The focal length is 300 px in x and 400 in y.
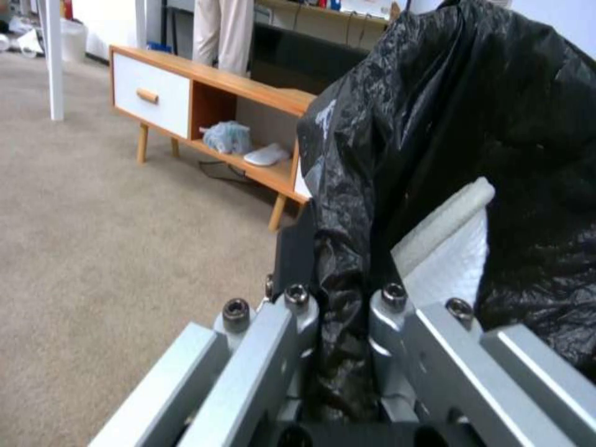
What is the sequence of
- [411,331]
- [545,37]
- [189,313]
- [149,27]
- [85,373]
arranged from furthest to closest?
[149,27] → [189,313] → [85,373] → [545,37] → [411,331]

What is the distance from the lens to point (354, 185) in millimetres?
109

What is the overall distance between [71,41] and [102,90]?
103.5 cm

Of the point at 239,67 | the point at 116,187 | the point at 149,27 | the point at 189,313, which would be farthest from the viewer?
the point at 149,27

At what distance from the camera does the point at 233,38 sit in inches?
68.46

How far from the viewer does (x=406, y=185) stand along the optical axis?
15.6 centimetres

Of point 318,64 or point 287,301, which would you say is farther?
point 318,64

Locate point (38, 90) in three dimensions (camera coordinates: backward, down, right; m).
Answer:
(-1.953, -0.644, -1.678)

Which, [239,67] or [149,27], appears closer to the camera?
[239,67]

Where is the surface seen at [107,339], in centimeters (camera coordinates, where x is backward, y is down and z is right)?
(-64.8, 18.8, -40.9)

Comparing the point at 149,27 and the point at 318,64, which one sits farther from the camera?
the point at 149,27

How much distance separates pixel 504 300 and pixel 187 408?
18.8 centimetres

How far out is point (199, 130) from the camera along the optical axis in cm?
125.9

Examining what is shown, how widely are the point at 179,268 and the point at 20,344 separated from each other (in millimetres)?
367

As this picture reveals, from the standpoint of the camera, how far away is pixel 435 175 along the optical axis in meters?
0.162

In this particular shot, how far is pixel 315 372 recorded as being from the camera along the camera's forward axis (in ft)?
0.302

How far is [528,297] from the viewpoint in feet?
0.578

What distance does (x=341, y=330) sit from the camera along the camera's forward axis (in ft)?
0.299

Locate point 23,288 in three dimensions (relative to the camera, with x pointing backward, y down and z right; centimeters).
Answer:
(-70.1, 11.5, -63.7)

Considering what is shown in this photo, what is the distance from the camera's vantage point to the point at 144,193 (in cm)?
119.2

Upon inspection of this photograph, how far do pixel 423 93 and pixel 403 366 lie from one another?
0.100 meters

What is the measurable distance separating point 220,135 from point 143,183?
0.369 m

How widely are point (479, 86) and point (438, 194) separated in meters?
0.046
